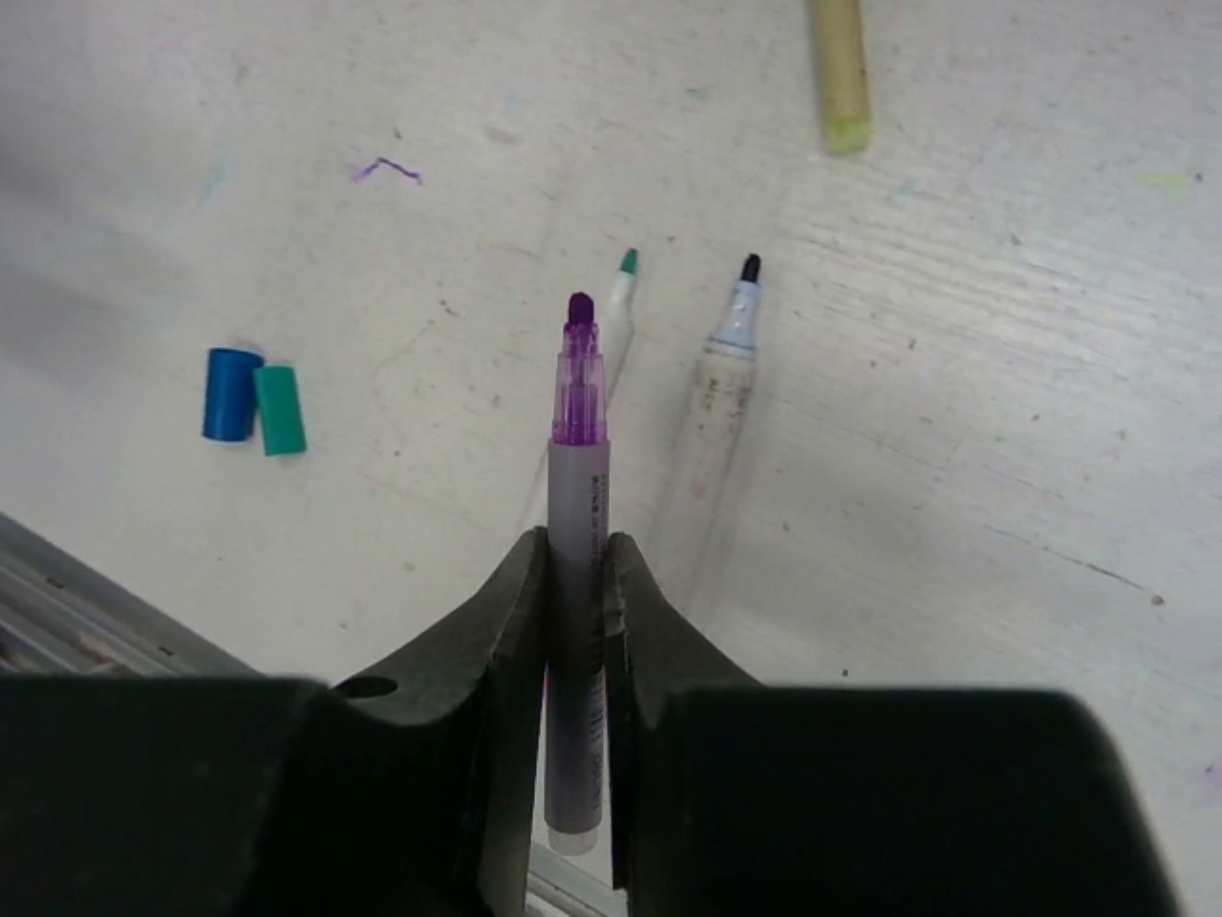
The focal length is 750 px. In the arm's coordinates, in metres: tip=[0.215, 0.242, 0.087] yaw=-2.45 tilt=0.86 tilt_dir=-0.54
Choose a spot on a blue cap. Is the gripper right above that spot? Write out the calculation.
Blue cap: at (231, 367)
Going straight down, the gripper lands at: (666, 512)
Offset right in the image ≈ -0.153 m
Offset up in the image ≈ 0.040 m
Image right, in the arm's axes = (cos(yaw), sin(yaw)) = (cos(-2.45), sin(-2.45)) = (-0.770, -0.638)
Image up, in the arm's axes = (-sin(yaw), cos(yaw)) = (0.638, -0.770)
Move = offset right × image right + offset up × image up = -0.153 × (-0.770, -0.638) + 0.040 × (0.638, -0.770) = (0.143, 0.067) m
Goal = tip + move = (0.215, 0.242) + (0.143, 0.067) = (0.358, 0.309) m
Distance to move = √(0.143² + 0.067²) = 0.158 m
Lined up (within 0.02 m)? 0.158 ≥ 0.02, so no
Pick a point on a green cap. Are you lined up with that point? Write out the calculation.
Green cap: at (273, 381)
Going straight down, the gripper lands at: (666, 512)
Offset right in the image ≈ -0.140 m
Offset up in the image ≈ 0.035 m
Image right, in the arm's axes = (cos(yaw), sin(yaw)) = (cos(-2.45), sin(-2.45)) = (-0.770, -0.638)
Image up, in the arm's axes = (-sin(yaw), cos(yaw)) = (0.638, -0.770)
Move = offset right × image right + offset up × image up = -0.140 × (-0.770, -0.638) + 0.035 × (0.638, -0.770) = (0.130, 0.062) m
Goal = tip + move = (0.215, 0.242) + (0.130, 0.062) = (0.345, 0.304) m
Distance to move = √(0.130² + 0.062²) = 0.144 m
Lined up (within 0.02 m)? 0.144 ≥ 0.02, so no
